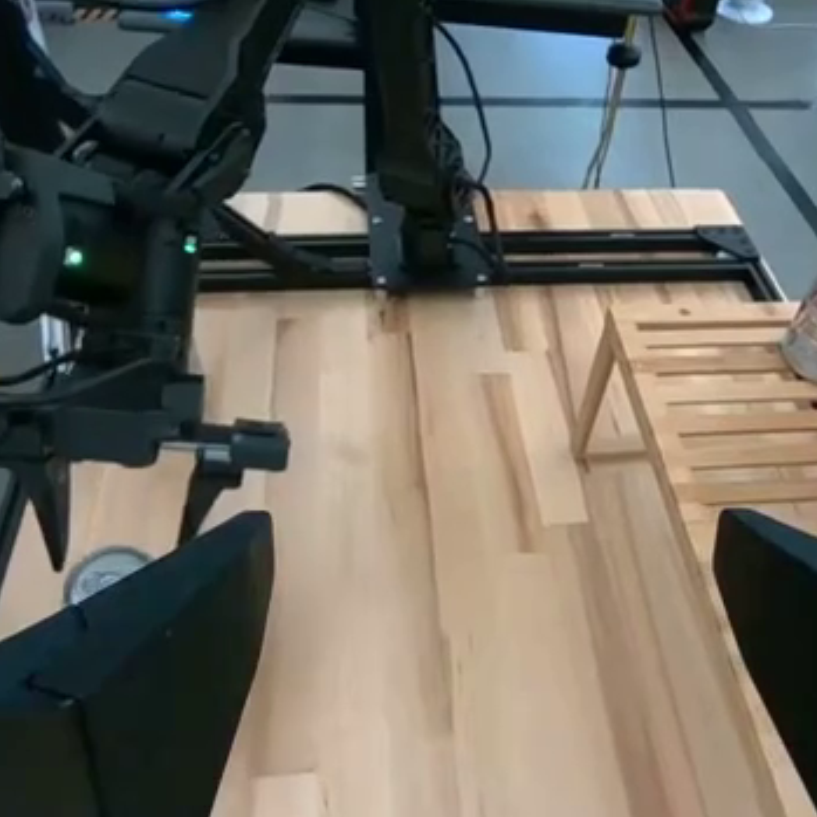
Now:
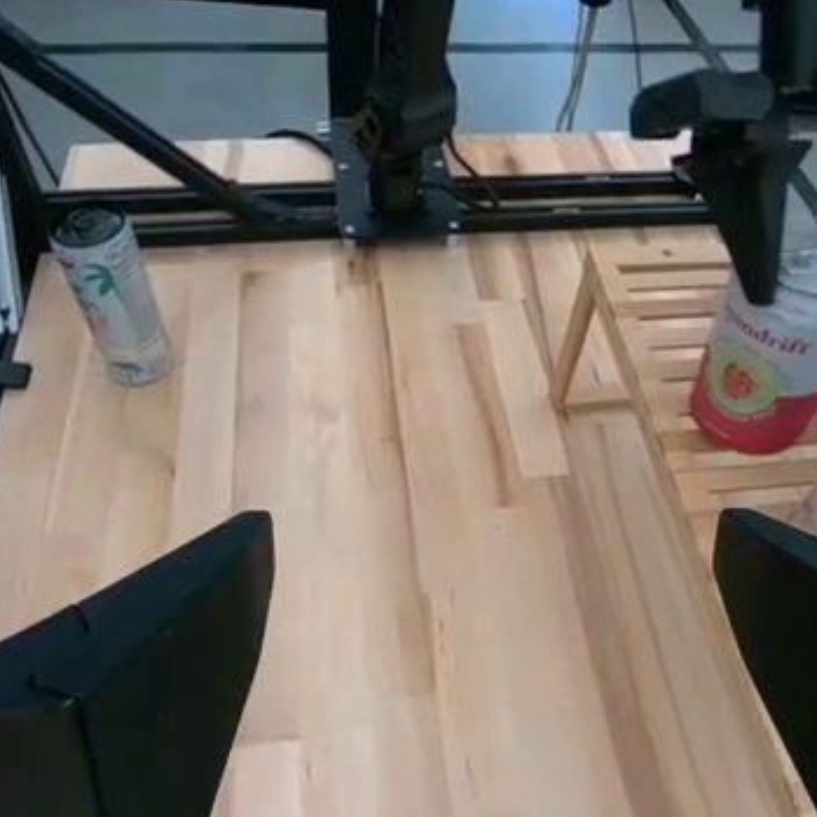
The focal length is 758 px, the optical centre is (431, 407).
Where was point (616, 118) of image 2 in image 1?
[643, 174]
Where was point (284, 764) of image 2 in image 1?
[303, 796]
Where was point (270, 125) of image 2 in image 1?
[309, 178]
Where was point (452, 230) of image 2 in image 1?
[480, 283]
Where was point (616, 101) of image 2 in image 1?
[643, 157]
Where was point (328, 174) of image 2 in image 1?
[363, 227]
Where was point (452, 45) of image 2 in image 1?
[486, 100]
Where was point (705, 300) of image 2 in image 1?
[721, 358]
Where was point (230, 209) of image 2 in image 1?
[268, 259]
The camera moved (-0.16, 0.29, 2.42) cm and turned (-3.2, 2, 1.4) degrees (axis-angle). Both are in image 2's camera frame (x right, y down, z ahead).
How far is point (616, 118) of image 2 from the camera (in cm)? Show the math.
In image 1: (643, 174)
Lens distortion: small
With the camera's turn undone = (643, 174) rotated by (3.2, -2, -1.4) degrees = (612, 124)
Parallax in y = 124 − 118 = 6 px, too small to triangulate
Depth ≈ 251.7 cm
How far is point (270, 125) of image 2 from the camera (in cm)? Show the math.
In image 1: (309, 178)
Lens distortion: small
With the camera's turn undone = (309, 178) rotated by (3.2, -2, -1.4) degrees = (273, 133)
Parallax in y = 133 − 125 = 8 px, too small to triangulate
Depth ≈ 237.2 cm
